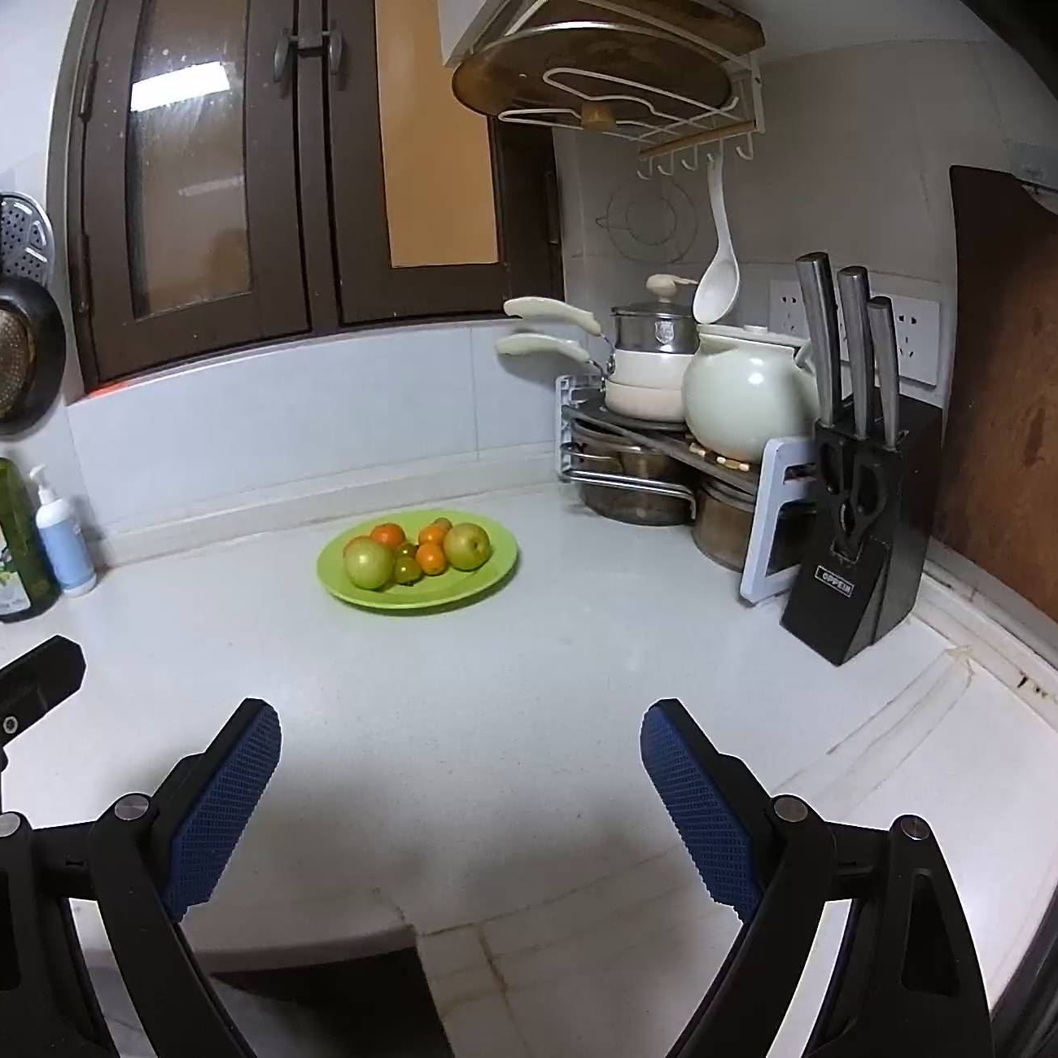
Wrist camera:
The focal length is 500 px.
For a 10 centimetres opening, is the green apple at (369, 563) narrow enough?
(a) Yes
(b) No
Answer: a
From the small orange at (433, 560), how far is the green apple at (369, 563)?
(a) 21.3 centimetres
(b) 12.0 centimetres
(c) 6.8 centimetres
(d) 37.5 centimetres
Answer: c
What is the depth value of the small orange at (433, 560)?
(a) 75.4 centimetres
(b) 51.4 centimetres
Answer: b
